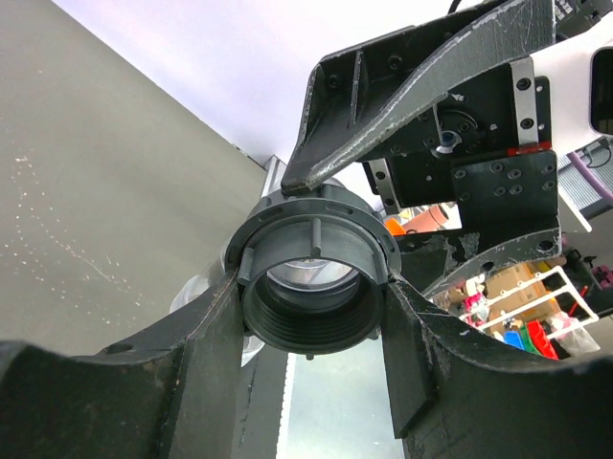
**Question:** Distance of the spot at (536, 234) from the lens?
**Answer:** 20 centimetres

**Question:** Give me the depth of the nut at pixel (316, 239).
**Answer:** 12 centimetres

**Question:** distance from camera to the spot at (475, 224)?
**Answer:** 22 centimetres

**Question:** Quick one: depth of the spot at (385, 444)?
**Answer:** 61 centimetres

**Question:** The spot at (284, 428) is how far from the camera?
**Answer:** 49 centimetres

**Question:** Ranking the spot at (0, 186) and the spot at (283, 179) by distance from the camera, which comes out farther?
**Answer:** the spot at (0, 186)

**Question:** How far away does the spot at (271, 416) sit from the point where this was shot?
**Answer:** 49 centimetres

**Question:** How far do you reckon the spot at (271, 416) is from the nut at pixel (316, 239)?
**Answer:** 44 centimetres

